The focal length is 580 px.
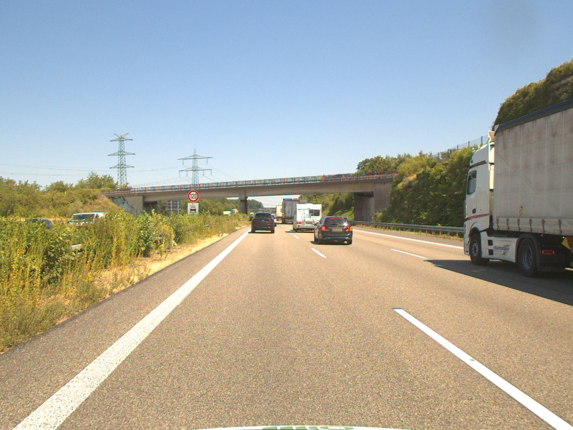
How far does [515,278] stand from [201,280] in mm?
7742

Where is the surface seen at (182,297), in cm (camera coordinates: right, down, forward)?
(-193, 145, 1064)

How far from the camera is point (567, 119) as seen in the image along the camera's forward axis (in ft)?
43.8

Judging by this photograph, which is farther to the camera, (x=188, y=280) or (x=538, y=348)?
(x=188, y=280)

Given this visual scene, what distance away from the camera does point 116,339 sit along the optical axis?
702 centimetres

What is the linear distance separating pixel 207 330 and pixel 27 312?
2.26m

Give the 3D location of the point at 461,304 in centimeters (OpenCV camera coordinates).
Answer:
(304, 147, 1012)

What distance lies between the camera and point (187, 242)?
92.0ft

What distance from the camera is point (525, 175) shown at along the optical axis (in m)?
15.4

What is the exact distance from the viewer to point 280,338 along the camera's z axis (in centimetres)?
714

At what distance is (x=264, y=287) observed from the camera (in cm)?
1230

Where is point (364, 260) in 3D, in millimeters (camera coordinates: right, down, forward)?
(2690, 1485, 19927)

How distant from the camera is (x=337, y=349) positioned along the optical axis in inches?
262

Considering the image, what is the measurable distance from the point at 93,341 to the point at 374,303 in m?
5.09

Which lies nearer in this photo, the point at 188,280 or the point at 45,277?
the point at 45,277

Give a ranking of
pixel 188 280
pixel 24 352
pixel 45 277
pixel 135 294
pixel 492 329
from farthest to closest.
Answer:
pixel 188 280 → pixel 135 294 → pixel 45 277 → pixel 492 329 → pixel 24 352

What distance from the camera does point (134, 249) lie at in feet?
56.0

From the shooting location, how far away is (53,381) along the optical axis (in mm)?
5270

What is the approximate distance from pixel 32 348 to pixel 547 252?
12.1m

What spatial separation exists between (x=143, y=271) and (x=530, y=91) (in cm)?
4505

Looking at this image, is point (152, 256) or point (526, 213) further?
point (152, 256)

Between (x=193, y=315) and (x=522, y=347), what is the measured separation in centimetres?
461

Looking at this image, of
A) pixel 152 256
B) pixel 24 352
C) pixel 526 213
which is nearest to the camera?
pixel 24 352
